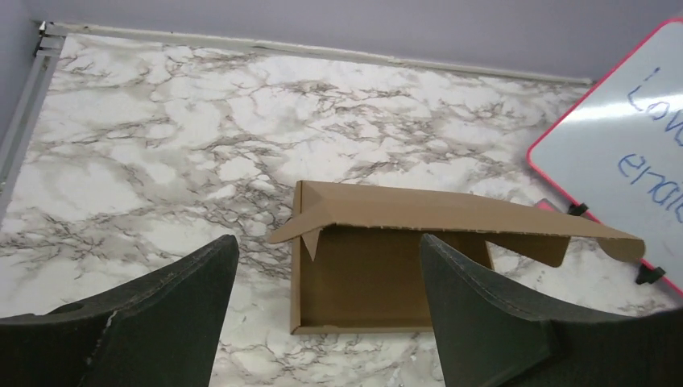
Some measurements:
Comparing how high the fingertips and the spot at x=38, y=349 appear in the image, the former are higher.
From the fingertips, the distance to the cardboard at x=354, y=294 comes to 0.330 metres.
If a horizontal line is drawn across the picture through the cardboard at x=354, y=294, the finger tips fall above it.
